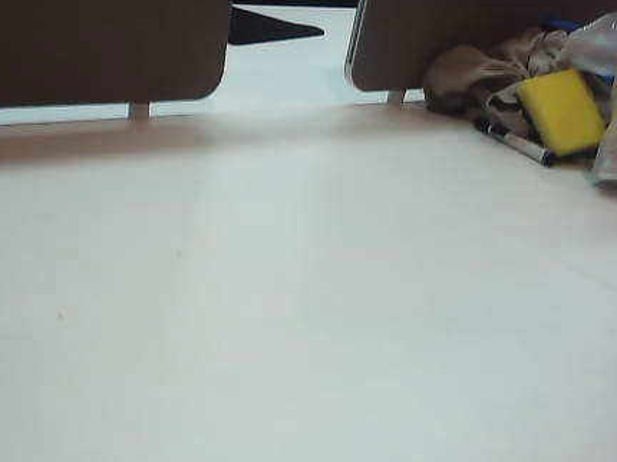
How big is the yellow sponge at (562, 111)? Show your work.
True span ≈ 10.0 cm
Endpoints: (544, 75), (581, 149)
Apparent span = sqrt((581 - 544)^2 + (149 - 75)^2) = 83 px
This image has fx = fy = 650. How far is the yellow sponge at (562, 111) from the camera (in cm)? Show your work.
Depth = focal length * true span / apparent span = 650 * 10.0 / 83 = 78.3 cm
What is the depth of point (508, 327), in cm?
45.1
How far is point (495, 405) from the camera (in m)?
0.376
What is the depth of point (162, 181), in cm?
59.8
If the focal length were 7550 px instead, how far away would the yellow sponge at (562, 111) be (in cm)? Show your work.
Depth = focal length * true span / apparent span = 7550 * 10.0 / 83 = 909.6 cm
